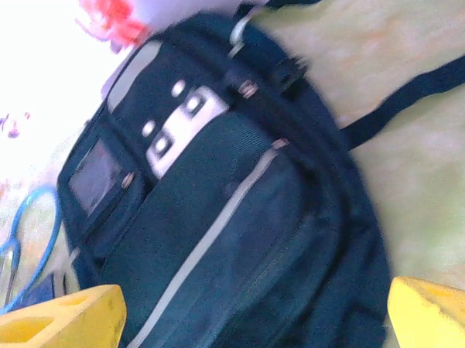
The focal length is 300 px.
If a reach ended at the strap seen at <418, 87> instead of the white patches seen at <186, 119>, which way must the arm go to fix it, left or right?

Left.

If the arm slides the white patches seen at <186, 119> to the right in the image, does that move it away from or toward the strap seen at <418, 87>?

Toward.

